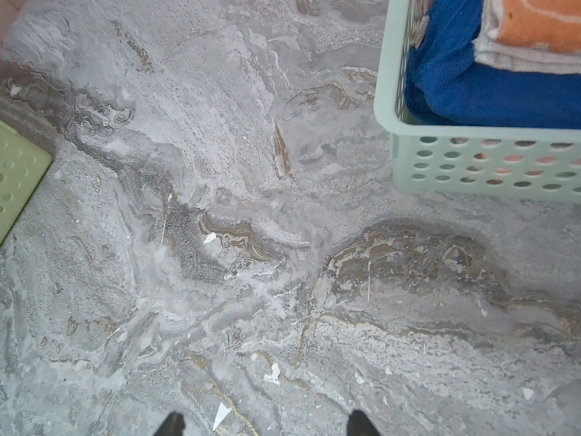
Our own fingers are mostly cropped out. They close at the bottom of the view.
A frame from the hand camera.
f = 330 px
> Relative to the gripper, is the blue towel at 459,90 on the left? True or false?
false
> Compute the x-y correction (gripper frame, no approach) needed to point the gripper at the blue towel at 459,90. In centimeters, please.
right: 12.8 / up: 7.6
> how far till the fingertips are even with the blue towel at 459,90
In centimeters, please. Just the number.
16.6
